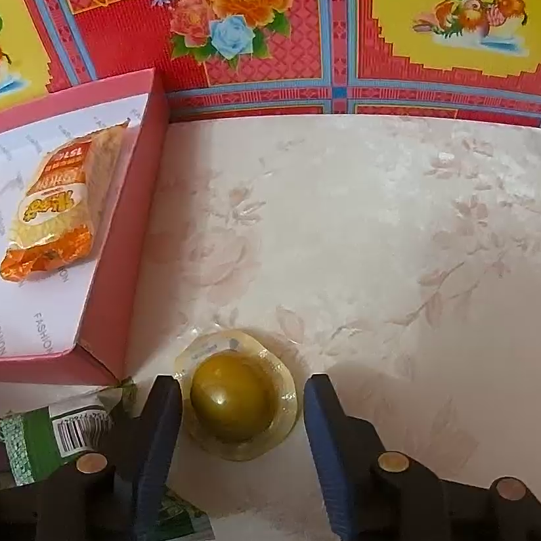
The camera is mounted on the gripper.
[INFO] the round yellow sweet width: 0.025 m
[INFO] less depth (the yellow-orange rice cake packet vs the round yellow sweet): The round yellow sweet
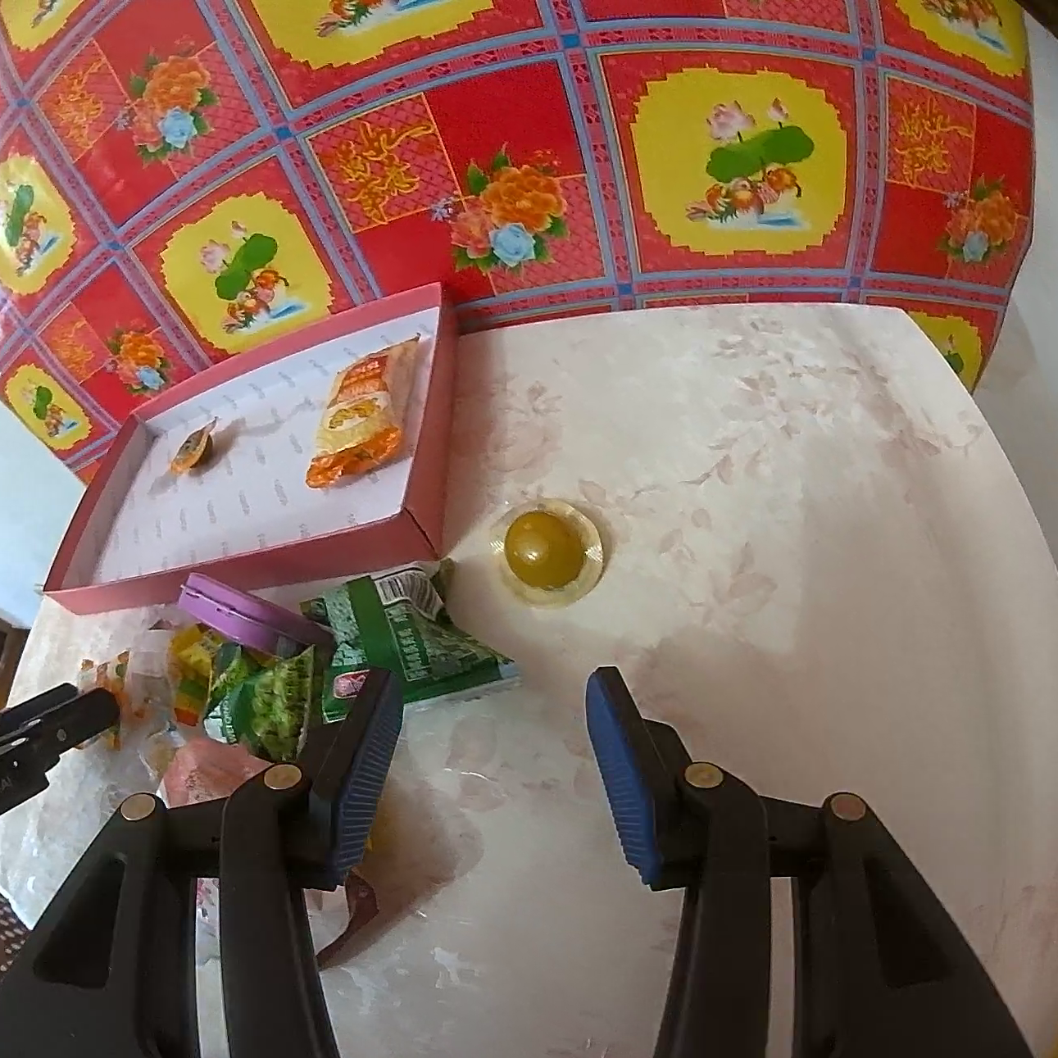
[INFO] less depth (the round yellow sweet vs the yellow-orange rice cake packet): The round yellow sweet
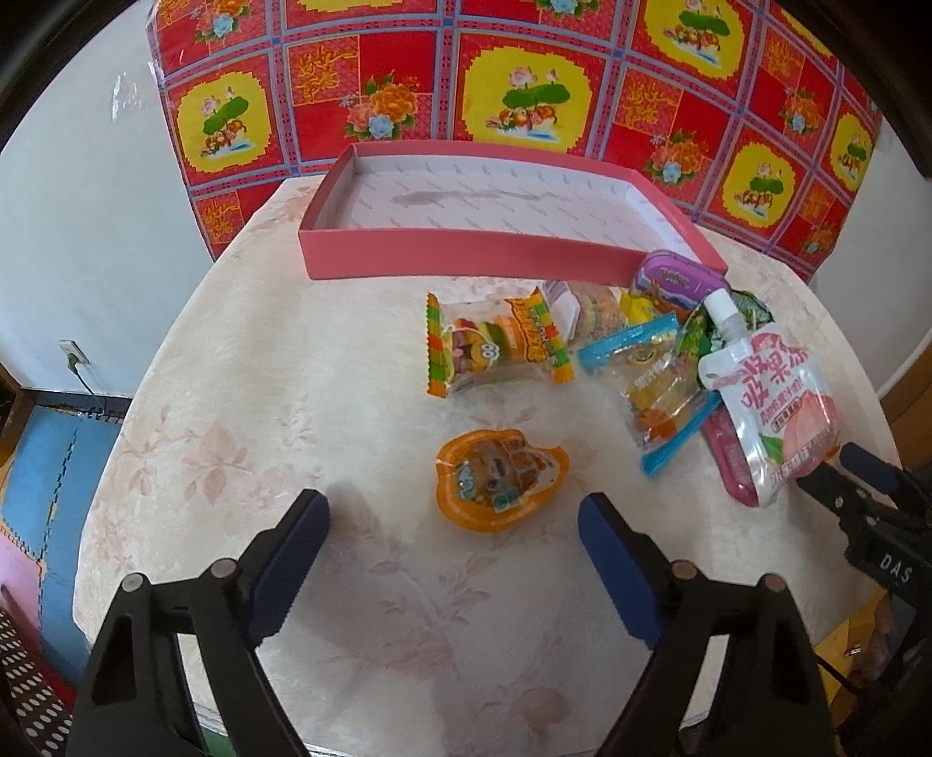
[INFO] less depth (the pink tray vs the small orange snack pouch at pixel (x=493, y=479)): The small orange snack pouch
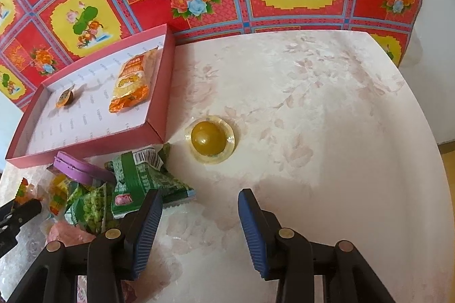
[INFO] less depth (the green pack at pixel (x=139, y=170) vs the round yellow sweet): The green pack
